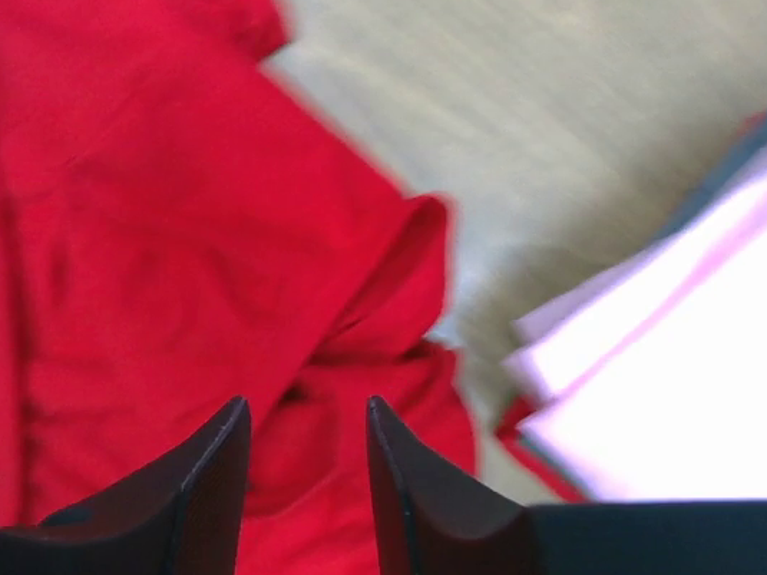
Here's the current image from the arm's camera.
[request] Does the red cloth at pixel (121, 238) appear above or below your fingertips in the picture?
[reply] The red cloth at pixel (121, 238) appears above the fingertips in the picture.
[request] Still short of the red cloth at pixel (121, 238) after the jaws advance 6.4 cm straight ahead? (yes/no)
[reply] Yes.
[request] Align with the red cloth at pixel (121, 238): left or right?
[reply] Pretty sure it's left.
